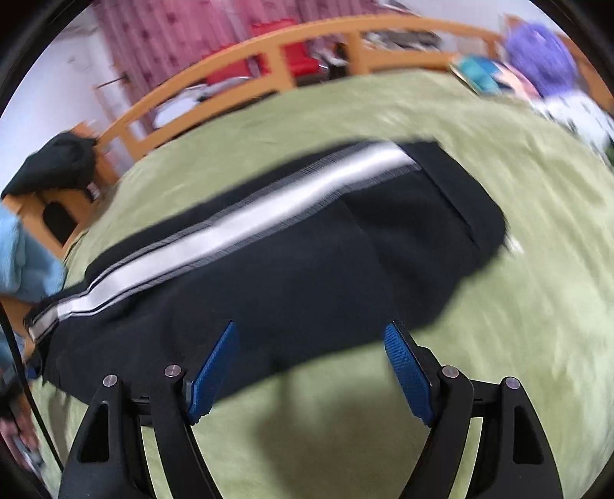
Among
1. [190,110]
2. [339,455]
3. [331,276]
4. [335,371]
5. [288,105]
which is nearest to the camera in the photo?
[339,455]

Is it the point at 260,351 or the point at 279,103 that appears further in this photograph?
the point at 279,103

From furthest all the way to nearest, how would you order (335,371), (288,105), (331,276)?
(288,105) → (331,276) → (335,371)

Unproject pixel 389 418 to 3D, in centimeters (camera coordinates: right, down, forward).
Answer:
(5.4, 11.0, 13.2)

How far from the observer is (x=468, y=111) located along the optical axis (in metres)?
0.374

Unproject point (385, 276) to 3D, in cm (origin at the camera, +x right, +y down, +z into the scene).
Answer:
(6.0, 1.3, 18.5)

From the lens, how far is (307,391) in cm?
16.2

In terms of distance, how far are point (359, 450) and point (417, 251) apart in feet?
0.540

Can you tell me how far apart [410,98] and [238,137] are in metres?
0.457

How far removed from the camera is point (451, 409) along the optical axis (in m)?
0.051

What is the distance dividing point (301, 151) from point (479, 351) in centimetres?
39.1

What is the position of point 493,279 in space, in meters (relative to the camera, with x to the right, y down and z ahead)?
(0.166, 0.017, 0.169)

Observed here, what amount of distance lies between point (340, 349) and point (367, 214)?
126mm

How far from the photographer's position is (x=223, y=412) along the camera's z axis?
6.44 inches

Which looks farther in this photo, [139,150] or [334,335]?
[139,150]

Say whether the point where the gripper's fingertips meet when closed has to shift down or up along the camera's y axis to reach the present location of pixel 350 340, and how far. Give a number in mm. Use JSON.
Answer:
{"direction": "down", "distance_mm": 24}

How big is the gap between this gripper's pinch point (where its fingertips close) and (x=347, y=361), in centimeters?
6.3

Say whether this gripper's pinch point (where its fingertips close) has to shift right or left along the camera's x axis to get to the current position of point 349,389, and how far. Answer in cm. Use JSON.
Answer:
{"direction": "right", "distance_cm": 2.7}

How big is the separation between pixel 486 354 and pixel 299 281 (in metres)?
0.167

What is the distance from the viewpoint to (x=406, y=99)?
1.497 feet

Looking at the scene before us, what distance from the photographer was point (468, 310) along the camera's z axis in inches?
6.40

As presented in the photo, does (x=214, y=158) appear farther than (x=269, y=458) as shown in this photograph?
Yes

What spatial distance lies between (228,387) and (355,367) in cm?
10.7

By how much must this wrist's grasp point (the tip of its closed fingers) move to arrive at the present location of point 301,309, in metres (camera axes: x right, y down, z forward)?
(-0.009, 0.002, 0.057)

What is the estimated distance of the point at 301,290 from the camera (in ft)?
0.633

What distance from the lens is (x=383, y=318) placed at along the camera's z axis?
17.3cm

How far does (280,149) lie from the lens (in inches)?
16.22
